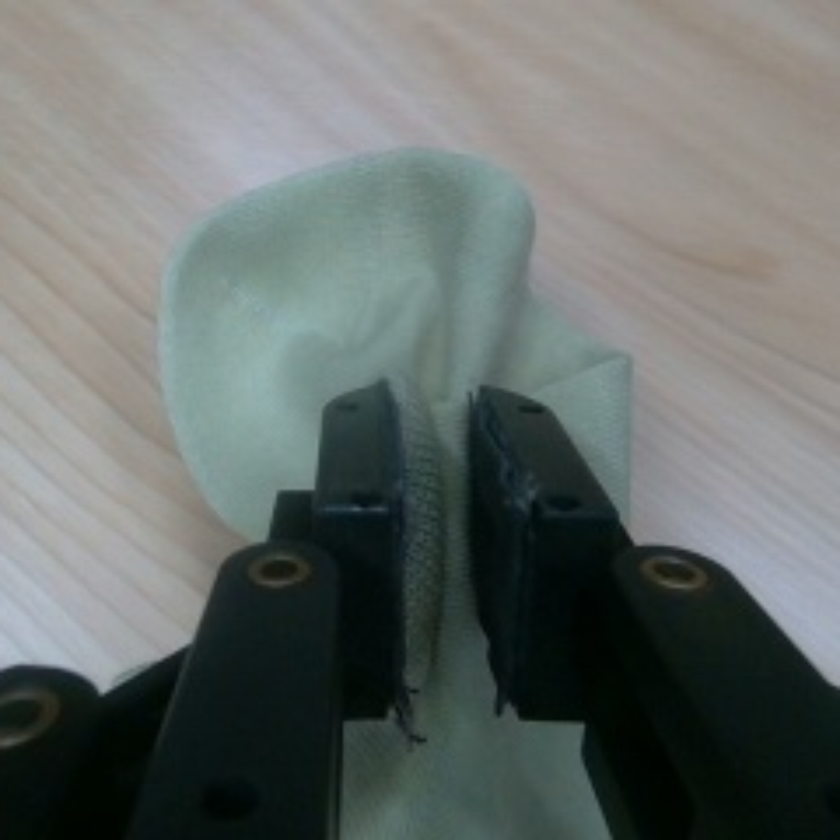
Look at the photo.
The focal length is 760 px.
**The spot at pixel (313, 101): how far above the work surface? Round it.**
~0 cm

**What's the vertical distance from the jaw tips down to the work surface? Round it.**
~4 cm

